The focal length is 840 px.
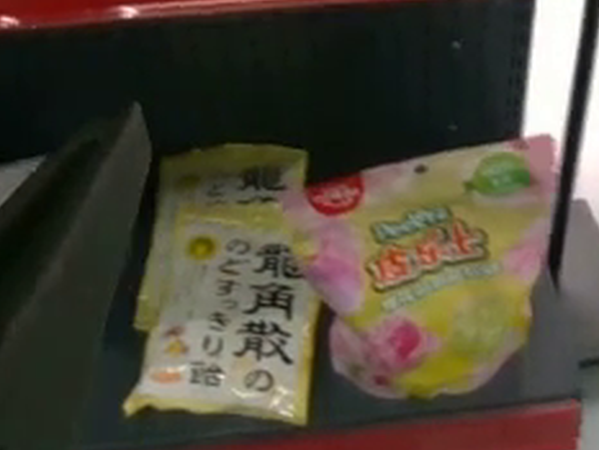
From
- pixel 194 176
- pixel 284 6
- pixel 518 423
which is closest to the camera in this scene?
pixel 284 6

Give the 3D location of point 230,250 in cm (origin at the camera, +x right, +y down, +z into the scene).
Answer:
(-5.3, 2.1, 70.9)

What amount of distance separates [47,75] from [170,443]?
33.7cm

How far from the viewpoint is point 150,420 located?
64.7 cm

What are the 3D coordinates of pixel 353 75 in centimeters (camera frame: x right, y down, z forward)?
(5.2, -13.5, 76.5)

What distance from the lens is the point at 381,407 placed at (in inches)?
24.85

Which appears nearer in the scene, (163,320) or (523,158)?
(523,158)

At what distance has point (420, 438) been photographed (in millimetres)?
630

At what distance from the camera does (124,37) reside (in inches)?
28.91

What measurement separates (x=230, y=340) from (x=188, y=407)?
5.6 centimetres

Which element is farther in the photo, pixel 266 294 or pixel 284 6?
pixel 266 294

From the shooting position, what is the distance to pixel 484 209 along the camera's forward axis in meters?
0.533

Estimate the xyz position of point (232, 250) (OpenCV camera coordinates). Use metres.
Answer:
(-0.051, 0.021, 0.709)

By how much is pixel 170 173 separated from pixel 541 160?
0.377 m

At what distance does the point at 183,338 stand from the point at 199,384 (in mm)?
40

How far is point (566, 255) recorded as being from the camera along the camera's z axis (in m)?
1.323

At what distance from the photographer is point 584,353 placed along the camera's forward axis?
1226 mm

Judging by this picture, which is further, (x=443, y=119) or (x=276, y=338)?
(x=443, y=119)

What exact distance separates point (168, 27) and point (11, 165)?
175 mm

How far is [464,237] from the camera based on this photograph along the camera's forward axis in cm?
54.6

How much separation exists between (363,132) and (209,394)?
0.300 m

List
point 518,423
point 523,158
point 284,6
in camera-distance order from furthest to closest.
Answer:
point 518,423
point 523,158
point 284,6

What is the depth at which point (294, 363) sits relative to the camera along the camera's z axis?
0.647m
